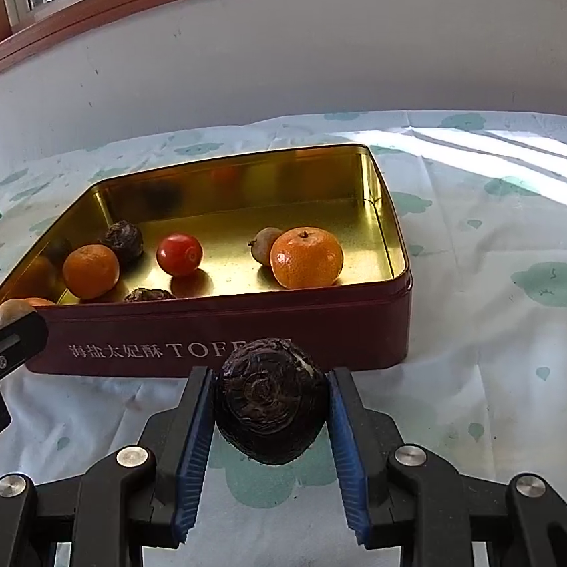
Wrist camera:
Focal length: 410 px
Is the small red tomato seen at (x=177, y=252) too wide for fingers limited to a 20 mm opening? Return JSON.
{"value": true}
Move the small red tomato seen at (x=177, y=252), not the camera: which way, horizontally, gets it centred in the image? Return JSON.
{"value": "right"}
